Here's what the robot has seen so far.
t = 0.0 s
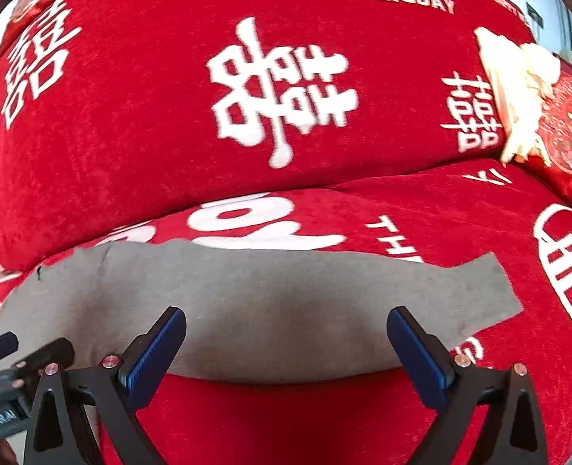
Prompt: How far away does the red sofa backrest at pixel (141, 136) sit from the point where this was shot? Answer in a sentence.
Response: The camera depth at the red sofa backrest at pixel (141, 136) is 25.3 cm.

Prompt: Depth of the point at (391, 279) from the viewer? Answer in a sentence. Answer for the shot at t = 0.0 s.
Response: Relative to the camera, the point at (391, 279) sits at a depth of 20.0 cm.

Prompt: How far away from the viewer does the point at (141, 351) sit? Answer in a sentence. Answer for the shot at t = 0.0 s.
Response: The point at (141, 351) appears at a camera distance of 7.1 cm.

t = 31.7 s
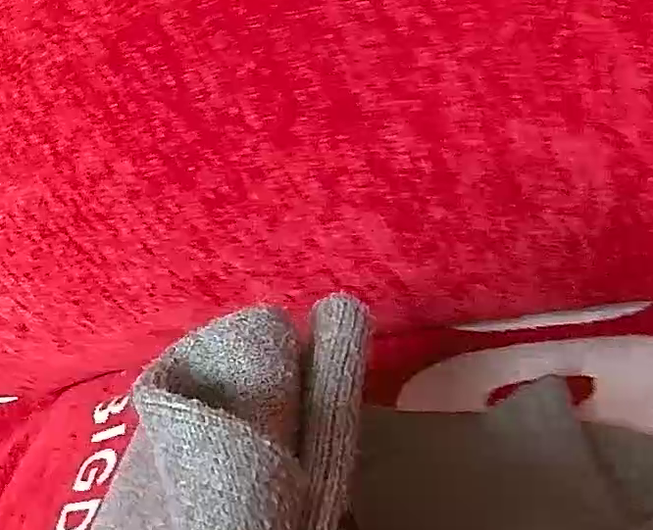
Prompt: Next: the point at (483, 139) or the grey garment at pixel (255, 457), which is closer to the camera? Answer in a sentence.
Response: Of the point at (483, 139) and the grey garment at pixel (255, 457), the one in front from the camera's view is the grey garment at pixel (255, 457).

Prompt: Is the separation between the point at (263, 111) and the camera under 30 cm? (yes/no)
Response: Yes

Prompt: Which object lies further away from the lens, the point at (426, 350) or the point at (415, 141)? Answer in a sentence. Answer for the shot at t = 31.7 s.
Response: Comparing how far the point at (426, 350) and the point at (415, 141) are from the camera, the farther is the point at (426, 350).

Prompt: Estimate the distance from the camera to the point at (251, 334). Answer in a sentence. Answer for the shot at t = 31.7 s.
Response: The point at (251, 334) has a depth from the camera of 12.2 cm.

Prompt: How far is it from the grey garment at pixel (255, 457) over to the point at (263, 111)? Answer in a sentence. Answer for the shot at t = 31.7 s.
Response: distance from the grey garment at pixel (255, 457) to the point at (263, 111) is roughly 11.7 cm

